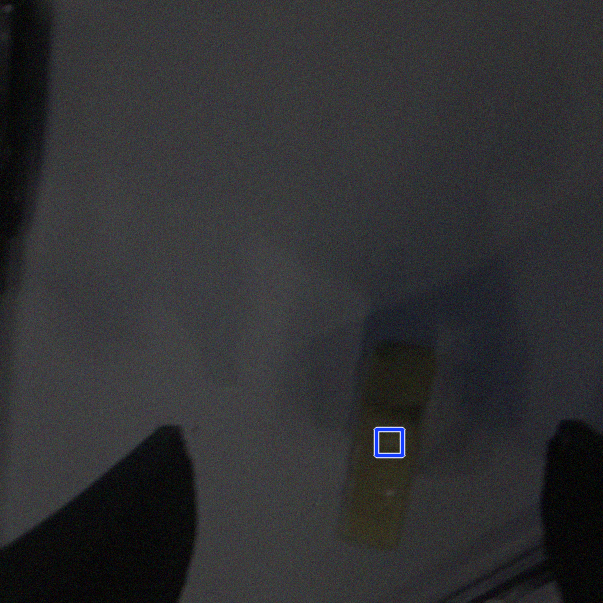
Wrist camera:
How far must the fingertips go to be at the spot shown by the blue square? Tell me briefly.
Close to 0.3 inches.

